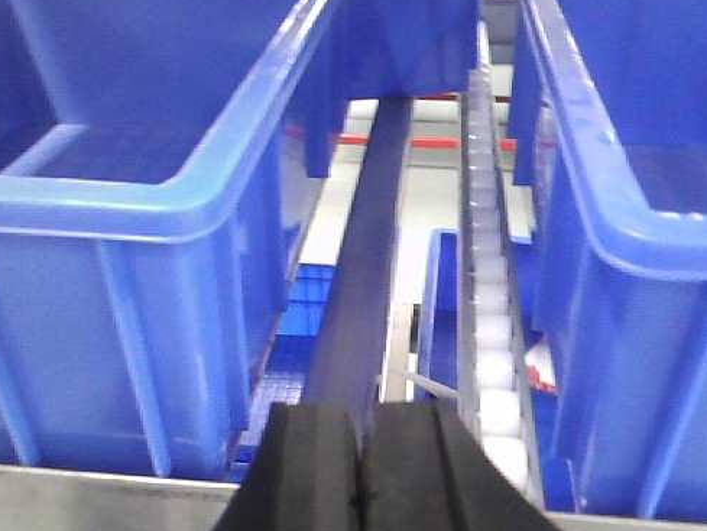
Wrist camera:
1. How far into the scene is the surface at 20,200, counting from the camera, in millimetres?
262 mm
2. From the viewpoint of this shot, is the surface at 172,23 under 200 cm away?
yes
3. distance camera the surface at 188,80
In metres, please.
0.690 m
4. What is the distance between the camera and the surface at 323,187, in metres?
0.645 m
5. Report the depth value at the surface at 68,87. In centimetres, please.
72.0 cm
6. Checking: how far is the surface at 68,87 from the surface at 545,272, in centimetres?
53.2 cm
